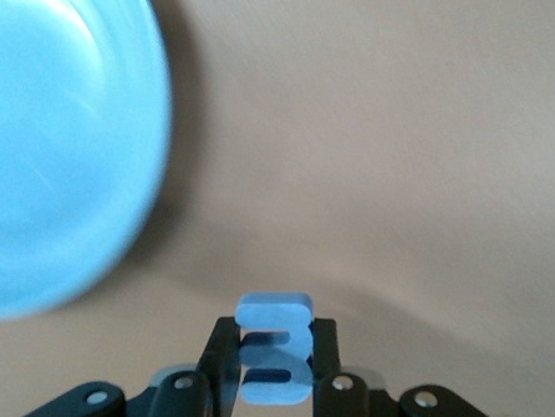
Compare the pale blue letter at 273,351 with pixel 16,40: which one is closer to the camera?
A. pixel 16,40 B. the pale blue letter at 273,351
B. the pale blue letter at 273,351
Need depth of pixel 50,89 from the camera.
A. 0.221 m B. 0.482 m C. 0.327 m D. 0.712 m
A. 0.221 m
What's the depth to pixel 281,194?
A. 0.216 m B. 0.402 m C. 0.116 m
A. 0.216 m
Pixel 319,202: less than 0.085 m from camera?
A. No B. Yes
A. No
